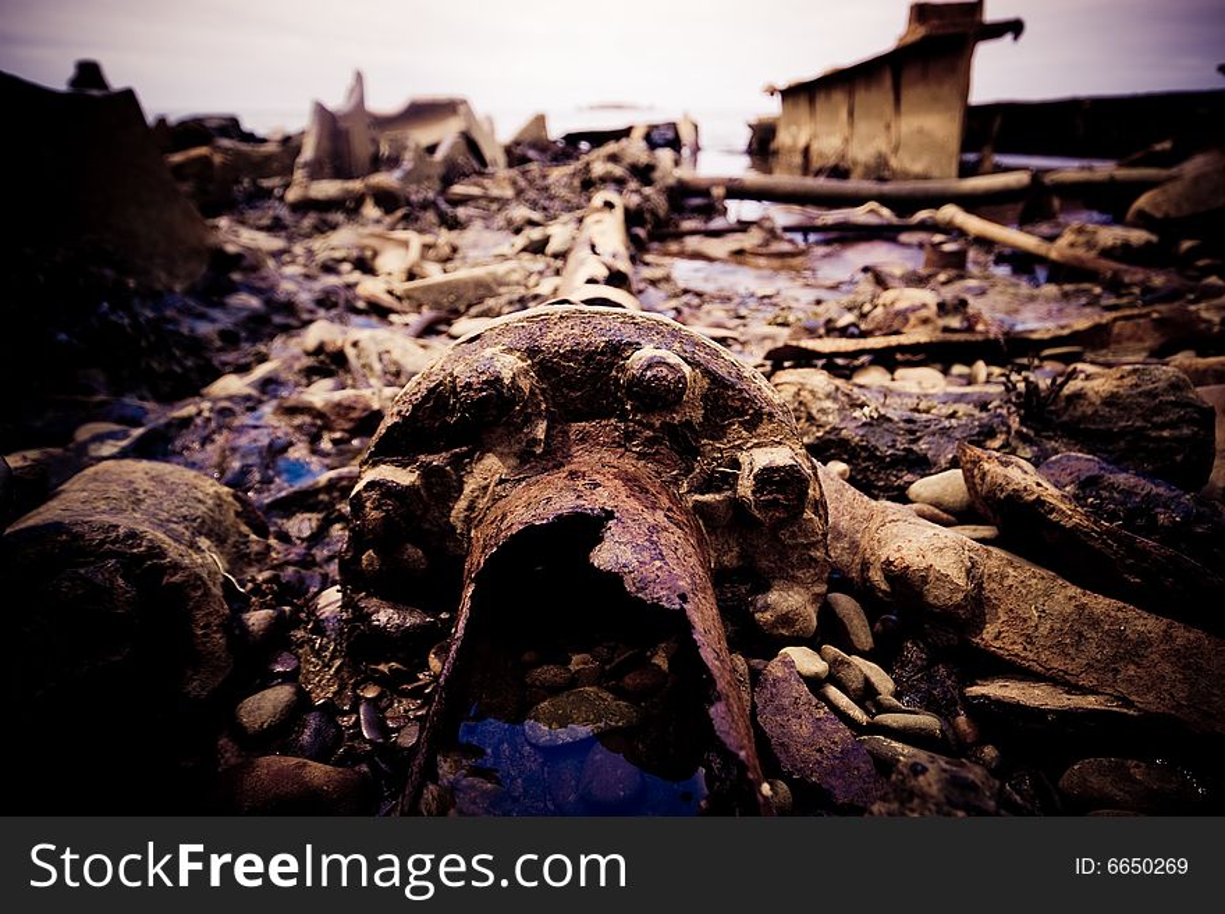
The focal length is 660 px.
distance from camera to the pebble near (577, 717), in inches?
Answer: About 14.6 in
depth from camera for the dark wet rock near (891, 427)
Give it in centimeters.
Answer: About 64.4 cm
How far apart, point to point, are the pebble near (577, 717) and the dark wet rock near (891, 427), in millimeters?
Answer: About 435 mm
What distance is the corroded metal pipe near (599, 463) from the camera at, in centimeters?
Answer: About 41.3 cm
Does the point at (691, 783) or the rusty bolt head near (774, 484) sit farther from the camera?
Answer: The rusty bolt head near (774, 484)
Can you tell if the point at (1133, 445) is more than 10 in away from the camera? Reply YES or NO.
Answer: YES
